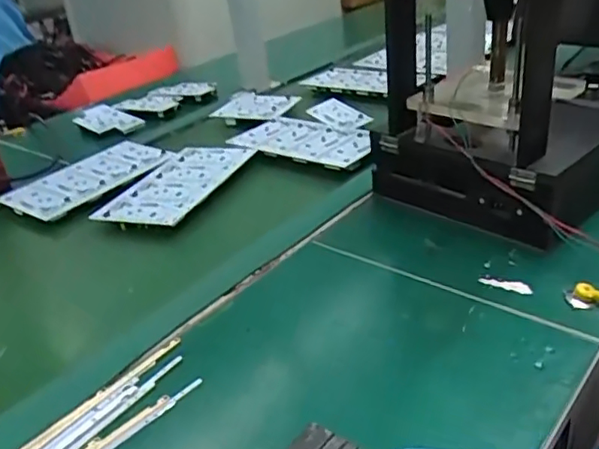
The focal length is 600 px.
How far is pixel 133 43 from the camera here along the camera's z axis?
1736 millimetres

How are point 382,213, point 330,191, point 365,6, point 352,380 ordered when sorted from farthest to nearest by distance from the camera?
point 365,6 → point 330,191 → point 382,213 → point 352,380

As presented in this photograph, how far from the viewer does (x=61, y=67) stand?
164.0 cm

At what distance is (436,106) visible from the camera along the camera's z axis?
61.1 cm

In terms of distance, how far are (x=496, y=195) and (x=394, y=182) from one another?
123 millimetres

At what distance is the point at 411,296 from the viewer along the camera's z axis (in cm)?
55.6

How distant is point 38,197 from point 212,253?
0.821ft

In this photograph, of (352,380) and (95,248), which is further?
(95,248)

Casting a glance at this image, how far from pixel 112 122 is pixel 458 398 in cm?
72.9

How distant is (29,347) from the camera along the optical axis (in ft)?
2.272

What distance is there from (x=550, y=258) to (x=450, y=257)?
0.091 m

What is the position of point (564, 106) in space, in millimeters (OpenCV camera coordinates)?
(298, -132, 672)

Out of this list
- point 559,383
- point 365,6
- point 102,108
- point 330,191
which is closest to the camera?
point 559,383

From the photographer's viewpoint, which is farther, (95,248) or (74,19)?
(74,19)

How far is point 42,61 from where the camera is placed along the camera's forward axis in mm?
1646

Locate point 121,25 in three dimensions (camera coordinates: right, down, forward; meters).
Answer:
(-0.502, -0.561, 1.685)

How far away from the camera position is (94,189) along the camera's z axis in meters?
0.779

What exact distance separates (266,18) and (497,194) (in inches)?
46.99

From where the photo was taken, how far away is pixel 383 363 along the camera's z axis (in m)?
0.506

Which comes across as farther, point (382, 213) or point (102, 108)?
point (102, 108)

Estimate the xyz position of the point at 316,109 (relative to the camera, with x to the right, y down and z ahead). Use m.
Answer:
(0.027, -0.181, 0.938)

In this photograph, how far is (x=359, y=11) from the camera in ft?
5.361

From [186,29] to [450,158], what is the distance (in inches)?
45.57
